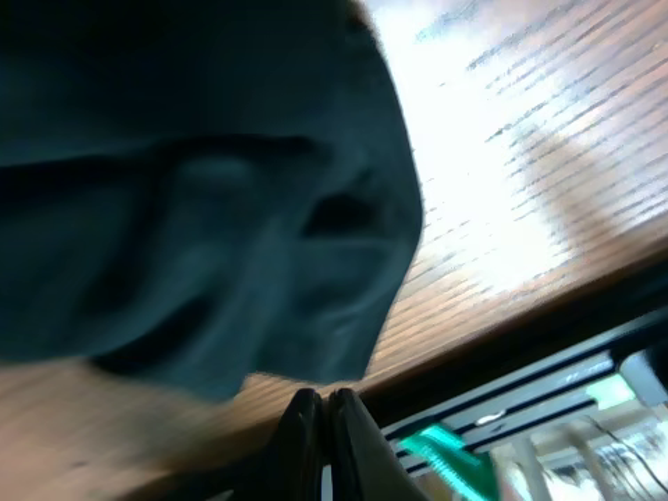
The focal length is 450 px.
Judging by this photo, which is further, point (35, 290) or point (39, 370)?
point (39, 370)

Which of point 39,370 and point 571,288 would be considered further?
point 39,370

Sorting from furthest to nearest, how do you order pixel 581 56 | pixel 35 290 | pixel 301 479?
pixel 35 290 > pixel 581 56 > pixel 301 479

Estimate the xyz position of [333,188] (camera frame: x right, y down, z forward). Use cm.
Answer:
(0.0, -2.0, 14.4)

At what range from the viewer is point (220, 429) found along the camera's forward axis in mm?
256

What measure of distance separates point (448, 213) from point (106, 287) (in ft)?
0.412

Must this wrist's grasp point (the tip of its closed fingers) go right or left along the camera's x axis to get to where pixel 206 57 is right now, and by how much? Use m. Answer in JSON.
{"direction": "left", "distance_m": 0.031}

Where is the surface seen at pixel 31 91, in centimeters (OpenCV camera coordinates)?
(-8.0, -4.2, 11.6)

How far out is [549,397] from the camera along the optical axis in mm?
209

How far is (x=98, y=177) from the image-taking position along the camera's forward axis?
13.4 centimetres

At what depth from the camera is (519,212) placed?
164 mm

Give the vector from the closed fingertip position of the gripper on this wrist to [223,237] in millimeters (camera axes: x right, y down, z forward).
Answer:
(-33, -38, 51)

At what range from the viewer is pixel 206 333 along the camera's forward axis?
17.7 cm

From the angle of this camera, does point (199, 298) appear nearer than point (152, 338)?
Yes

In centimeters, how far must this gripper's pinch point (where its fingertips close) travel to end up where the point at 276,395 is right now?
14.9

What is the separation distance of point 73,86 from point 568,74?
0.138 m

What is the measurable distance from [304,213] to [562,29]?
0.296 feet

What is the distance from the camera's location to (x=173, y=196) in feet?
0.446

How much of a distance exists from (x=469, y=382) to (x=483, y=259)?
6.4cm

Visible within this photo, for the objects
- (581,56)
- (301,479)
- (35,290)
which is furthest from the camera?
(35,290)

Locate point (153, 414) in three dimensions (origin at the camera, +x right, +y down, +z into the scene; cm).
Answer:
(-9.8, 8.9, 24.2)

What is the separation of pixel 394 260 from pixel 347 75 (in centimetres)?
7.1

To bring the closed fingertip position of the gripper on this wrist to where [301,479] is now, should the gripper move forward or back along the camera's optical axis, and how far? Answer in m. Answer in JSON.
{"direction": "back", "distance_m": 0.034}

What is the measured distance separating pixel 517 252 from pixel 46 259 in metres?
0.169

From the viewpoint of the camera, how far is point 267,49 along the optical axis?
0.380 ft

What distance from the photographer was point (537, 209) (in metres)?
0.163

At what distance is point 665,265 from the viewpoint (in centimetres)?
18.1
